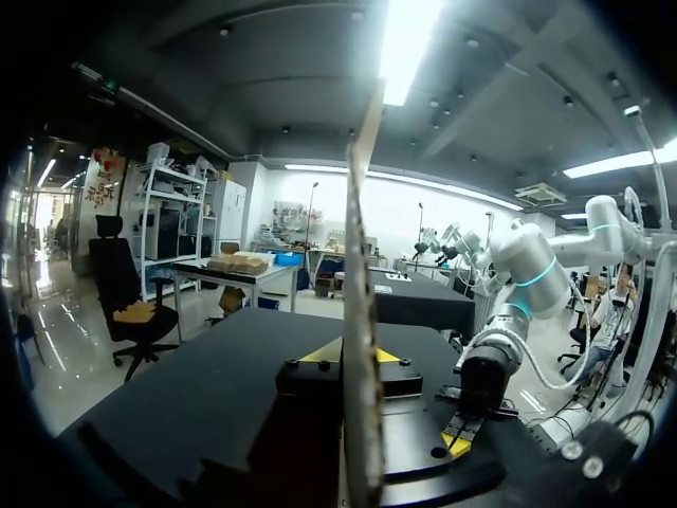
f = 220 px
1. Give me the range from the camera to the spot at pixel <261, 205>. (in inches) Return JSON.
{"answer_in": 183.4}
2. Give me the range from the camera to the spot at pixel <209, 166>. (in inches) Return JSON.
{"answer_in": 110.9}
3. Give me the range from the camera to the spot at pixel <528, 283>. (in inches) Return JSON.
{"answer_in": 13.2}
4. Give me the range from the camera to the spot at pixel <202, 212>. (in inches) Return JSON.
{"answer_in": 110.4}
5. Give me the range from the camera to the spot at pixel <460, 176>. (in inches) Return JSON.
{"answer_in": 165.5}
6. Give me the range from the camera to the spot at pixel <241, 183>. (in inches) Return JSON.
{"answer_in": 160.3}
